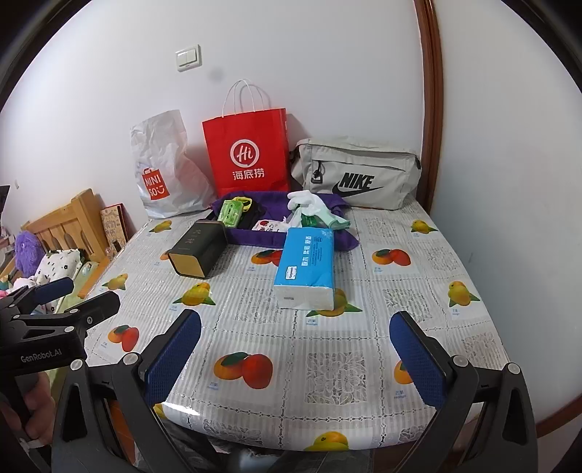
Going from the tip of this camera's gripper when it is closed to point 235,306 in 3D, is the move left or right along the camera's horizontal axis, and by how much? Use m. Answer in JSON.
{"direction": "left", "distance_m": 0.103}

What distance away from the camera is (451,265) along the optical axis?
0.397 metres

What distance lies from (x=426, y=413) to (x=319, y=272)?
26.0 centimetres

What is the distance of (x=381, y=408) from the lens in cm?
20.9

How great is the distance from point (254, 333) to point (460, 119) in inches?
30.41

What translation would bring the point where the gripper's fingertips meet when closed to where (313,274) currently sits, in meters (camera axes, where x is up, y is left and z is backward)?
(-0.004, -0.025, -0.203)

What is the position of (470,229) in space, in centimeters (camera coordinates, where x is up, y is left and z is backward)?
(5.3, -51.3, -51.0)

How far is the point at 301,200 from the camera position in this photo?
507 mm

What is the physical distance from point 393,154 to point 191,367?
66.5 centimetres

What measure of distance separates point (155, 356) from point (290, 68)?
76.4cm

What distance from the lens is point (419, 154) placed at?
26.77 inches

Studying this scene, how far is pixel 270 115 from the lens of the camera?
530 mm

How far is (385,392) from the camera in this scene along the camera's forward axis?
0.735ft

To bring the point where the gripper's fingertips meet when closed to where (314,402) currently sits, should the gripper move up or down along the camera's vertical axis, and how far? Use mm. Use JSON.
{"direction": "down", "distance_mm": 154}

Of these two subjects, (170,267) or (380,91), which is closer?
(170,267)

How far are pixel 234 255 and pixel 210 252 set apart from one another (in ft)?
0.199

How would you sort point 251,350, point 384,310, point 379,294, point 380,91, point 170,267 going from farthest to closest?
1. point 380,91
2. point 170,267
3. point 379,294
4. point 384,310
5. point 251,350

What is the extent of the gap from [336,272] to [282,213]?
0.834ft

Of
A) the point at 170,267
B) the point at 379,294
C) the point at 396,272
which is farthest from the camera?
the point at 170,267

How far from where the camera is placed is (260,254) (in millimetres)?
472

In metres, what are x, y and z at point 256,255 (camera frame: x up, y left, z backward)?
(-0.018, 0.083, -0.471)

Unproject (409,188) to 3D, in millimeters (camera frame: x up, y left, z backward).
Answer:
(175, -336, -584)

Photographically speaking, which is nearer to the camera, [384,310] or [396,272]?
[384,310]

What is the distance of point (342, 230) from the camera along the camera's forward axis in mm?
465

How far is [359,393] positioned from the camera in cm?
23.0

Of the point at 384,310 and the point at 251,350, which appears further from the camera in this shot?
the point at 384,310

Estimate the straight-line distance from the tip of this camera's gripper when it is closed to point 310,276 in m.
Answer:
0.202
